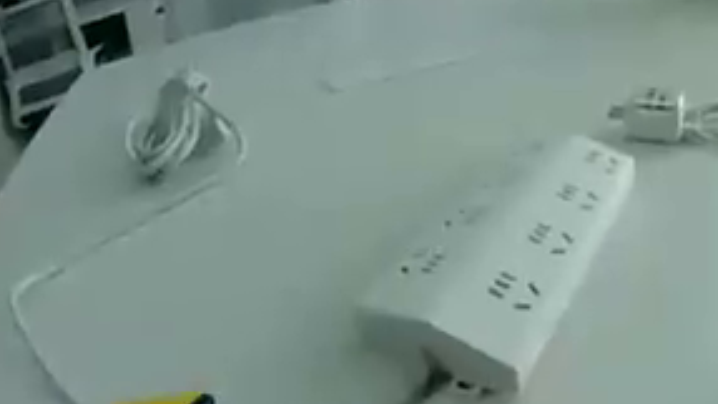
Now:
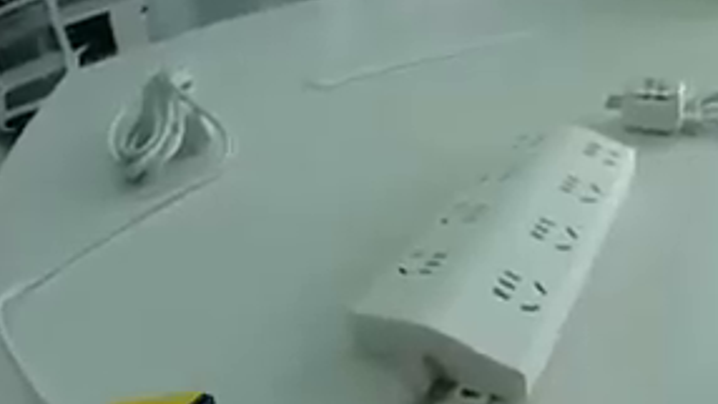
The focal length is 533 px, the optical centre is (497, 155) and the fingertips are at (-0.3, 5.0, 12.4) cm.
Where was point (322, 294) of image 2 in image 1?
[328, 290]
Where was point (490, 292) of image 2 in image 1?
[486, 291]
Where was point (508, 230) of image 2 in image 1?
[506, 233]
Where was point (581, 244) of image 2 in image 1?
[576, 248]
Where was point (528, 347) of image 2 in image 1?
[521, 344]
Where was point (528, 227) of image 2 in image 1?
[526, 231]
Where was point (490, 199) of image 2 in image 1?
[491, 203]
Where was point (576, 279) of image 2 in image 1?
[570, 281]
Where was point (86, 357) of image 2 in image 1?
[101, 347]
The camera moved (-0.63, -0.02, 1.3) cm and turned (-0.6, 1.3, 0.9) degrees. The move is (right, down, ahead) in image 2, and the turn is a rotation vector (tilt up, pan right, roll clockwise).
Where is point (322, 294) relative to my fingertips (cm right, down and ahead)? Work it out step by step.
In image 1: (328, 290)
Lens distortion: small
Corrected for the turn = (328, 290) rotated by (0.6, -1.3, -0.9) degrees = (317, 288)
Disparity in y = 288 − 294 = -6 px, too small to triangulate
Depth ≈ 28.1 cm
Right of the camera ≈ -9.9 cm
Down from the camera ≈ 7.8 cm
From the fingertips = (right, down, depth) − fingertips = (-9.9, 7.8, 28.1) − (-0.3, 5.0, 12.4) = (-9.6, 2.8, 15.7) cm
If I closed now, would that point be between the fingertips? no
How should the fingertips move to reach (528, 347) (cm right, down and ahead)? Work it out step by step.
In image 1: (521, 344)
Lens distortion: small
Corrected for the turn = (521, 344) rotated by (0.6, -1.3, -0.9) degrees = (512, 337)
Disparity in x = 512 − 528 = -16 px
Pixels from centre = 512 − 497 = 15 px
Depth = (focal length × move right − pixels from centre × move ahead) ÷ disparity = (533 × (-0.63) − 15 × 1.3) ÷ (-16) = (-335.79 − 19.5) ÷ (-16) = -355.29 ÷ (-16) = 22.2 cm
Right of the camera ≈ 1.3 cm
Down from the camera ≈ 8.4 cm
From the fingertips = (right, down, depth) − fingertips = (1.3, 8.4, 22.2) − (-0.3, 5.0, 12.4) = (1.6, 3.4, 9.8) cm
If I closed now, would that point be between the fingertips? no
